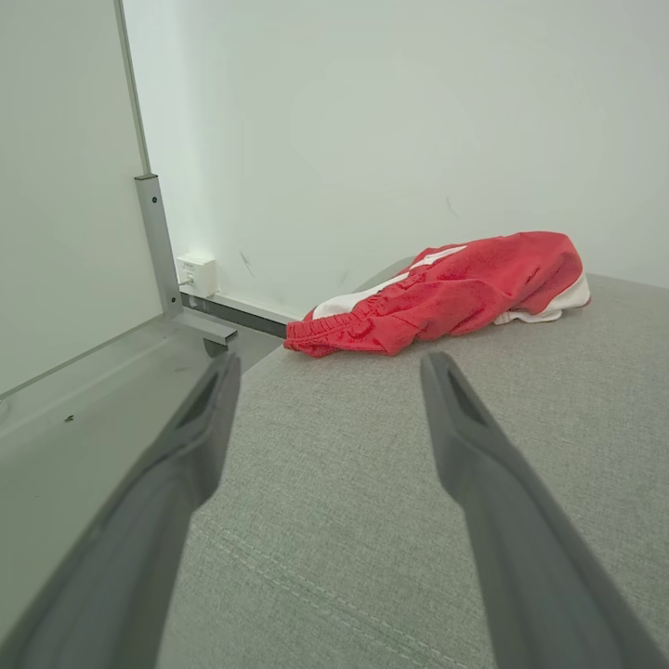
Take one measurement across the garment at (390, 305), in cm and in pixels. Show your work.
Physical size ≈ 25.6 cm
Opposite edges: (288, 328), (580, 264)
Size in pixels = √((580 - 288)² + (328 - 264)²) = 299 px
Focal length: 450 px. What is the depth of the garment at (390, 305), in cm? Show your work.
Distance from the camera = focal length · physical size / size in pixels = 450 · 25.6 / 299 = 38.5 cm
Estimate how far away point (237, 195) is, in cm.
95.4
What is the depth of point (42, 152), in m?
0.717
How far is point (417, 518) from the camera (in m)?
0.254
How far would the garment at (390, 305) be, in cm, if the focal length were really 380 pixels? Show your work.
Distance from the camera = focal length · physical size / size in pixels = 380 · 25.6 / 299 = 32.5 cm
